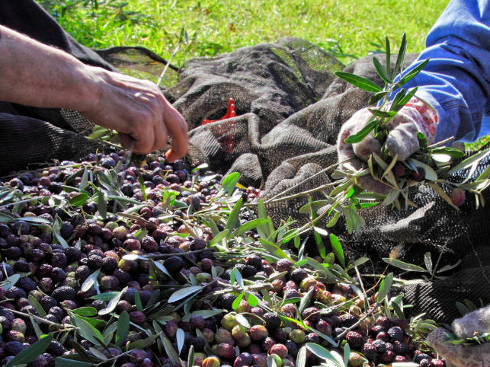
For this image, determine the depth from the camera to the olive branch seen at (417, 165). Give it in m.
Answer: 0.987 metres
